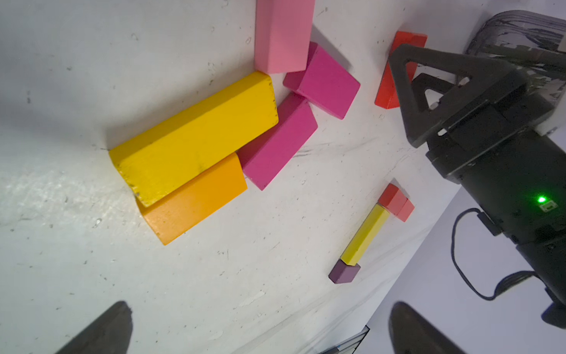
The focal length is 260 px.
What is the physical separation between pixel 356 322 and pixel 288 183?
56.8cm

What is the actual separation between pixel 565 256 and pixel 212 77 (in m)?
0.23

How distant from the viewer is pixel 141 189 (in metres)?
0.12

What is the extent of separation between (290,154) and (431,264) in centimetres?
71.8

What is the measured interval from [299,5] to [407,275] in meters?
0.79

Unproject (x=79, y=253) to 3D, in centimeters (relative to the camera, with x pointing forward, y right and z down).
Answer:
(13.0, -10.8, 3.8)

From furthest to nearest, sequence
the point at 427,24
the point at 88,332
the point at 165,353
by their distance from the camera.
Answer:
the point at 427,24 > the point at 165,353 > the point at 88,332

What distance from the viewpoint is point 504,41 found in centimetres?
30.9

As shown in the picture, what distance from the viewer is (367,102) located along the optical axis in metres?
0.24

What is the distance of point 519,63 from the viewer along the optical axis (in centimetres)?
30.0

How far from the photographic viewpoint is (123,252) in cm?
14.8

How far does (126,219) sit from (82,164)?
0.126ft

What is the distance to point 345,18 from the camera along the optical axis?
17.4 cm

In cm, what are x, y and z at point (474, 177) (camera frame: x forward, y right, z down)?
(19.9, 13.7, 0.0)

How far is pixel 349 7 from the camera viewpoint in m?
0.17

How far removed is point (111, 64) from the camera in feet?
0.34

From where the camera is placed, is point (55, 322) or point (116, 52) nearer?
point (116, 52)

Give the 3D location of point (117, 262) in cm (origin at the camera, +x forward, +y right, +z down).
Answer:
(14.8, -9.8, 4.8)

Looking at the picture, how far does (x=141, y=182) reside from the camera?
0.393 ft

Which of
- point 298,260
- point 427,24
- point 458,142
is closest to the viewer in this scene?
point 458,142

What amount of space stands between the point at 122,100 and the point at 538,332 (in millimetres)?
894

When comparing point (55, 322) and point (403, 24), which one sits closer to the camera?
point (55, 322)

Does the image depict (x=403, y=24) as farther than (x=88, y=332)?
Yes
